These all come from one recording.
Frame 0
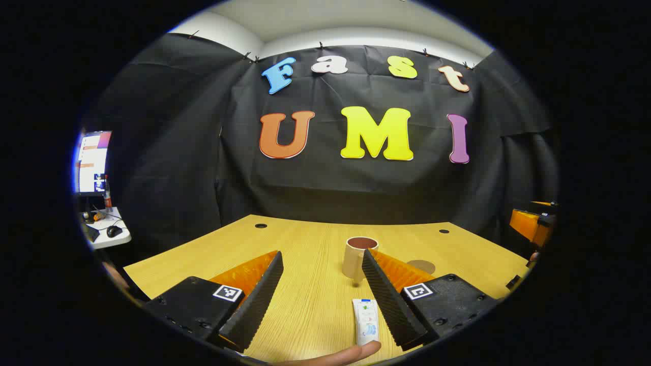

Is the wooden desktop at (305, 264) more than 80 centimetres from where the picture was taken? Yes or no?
no
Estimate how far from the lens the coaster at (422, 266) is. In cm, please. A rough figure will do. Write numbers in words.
thirty-two centimetres
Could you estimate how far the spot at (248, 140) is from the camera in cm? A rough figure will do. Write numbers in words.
seventy-five centimetres
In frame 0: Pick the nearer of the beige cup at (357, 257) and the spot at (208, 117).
the beige cup at (357, 257)
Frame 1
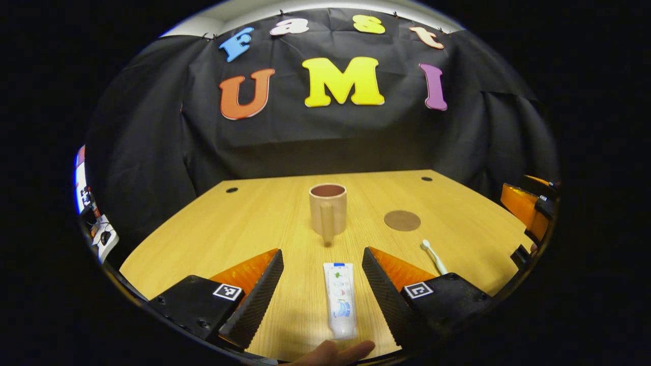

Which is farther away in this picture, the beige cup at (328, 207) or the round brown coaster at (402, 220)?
the round brown coaster
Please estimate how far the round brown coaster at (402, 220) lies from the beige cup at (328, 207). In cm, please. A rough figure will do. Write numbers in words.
twenty centimetres
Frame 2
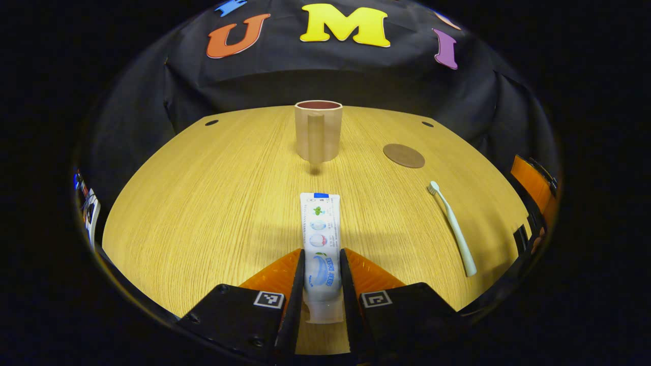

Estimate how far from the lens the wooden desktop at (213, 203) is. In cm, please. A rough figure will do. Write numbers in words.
twenty centimetres
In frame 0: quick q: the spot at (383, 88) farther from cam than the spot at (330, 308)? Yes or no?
yes
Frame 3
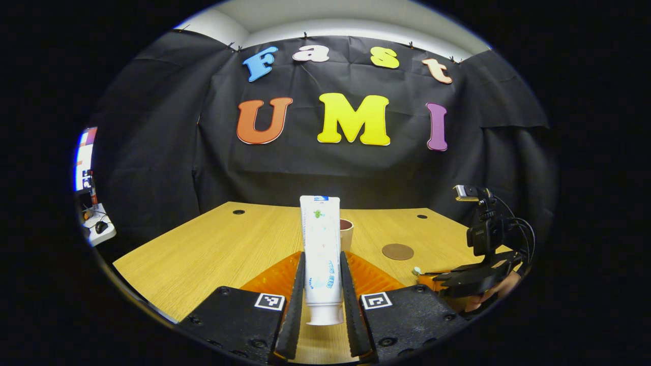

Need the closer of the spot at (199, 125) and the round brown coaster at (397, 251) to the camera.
the round brown coaster at (397, 251)
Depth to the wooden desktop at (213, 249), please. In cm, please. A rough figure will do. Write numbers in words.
thirty-two centimetres
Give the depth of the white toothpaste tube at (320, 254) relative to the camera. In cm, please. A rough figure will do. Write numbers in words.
twelve centimetres
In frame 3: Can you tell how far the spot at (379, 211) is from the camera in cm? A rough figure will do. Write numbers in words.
seventy-three centimetres
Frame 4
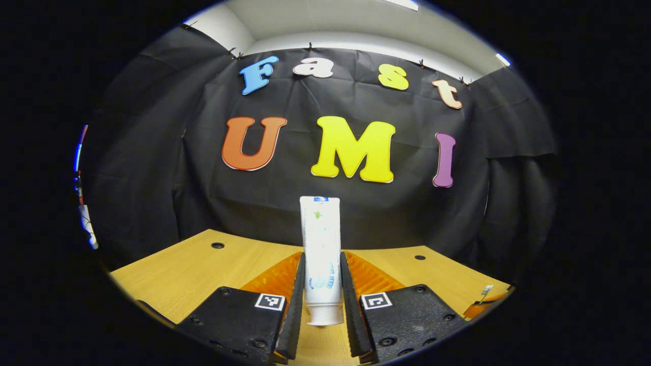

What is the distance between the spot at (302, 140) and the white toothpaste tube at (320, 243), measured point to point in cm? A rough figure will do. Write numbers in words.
fifty-nine centimetres
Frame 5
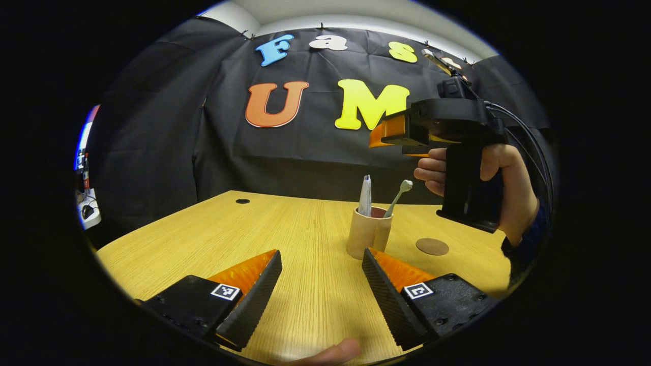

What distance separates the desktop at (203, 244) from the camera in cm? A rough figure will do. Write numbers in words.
twenty-four centimetres
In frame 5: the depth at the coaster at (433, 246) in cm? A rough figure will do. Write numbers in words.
thirty centimetres
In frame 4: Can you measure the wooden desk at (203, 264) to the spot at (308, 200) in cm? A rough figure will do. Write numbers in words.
forty-six centimetres
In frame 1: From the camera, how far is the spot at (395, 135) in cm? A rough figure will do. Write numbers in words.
sixty-three centimetres
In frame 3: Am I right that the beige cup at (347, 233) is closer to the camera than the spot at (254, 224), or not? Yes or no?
yes
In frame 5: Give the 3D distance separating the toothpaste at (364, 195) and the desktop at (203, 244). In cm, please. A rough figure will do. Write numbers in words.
thirty-three centimetres
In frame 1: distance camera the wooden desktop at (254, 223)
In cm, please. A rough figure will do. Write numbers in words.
thirty-six centimetres
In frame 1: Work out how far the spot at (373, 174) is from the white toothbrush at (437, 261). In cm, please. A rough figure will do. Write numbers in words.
fifty-three centimetres
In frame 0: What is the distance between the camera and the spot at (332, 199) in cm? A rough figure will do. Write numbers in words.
seventy-three centimetres
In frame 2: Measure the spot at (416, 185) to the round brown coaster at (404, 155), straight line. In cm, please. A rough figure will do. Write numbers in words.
ten centimetres
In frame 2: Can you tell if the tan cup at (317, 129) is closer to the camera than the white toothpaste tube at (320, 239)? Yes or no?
no
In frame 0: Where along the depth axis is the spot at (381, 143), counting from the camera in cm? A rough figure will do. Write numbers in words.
sixty-eight centimetres
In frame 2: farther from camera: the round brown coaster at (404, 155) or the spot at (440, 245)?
the round brown coaster at (404, 155)
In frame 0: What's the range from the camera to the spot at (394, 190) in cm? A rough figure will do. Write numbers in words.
sixty-nine centimetres
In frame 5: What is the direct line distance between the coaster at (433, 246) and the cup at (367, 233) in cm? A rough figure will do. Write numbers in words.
twenty-one centimetres
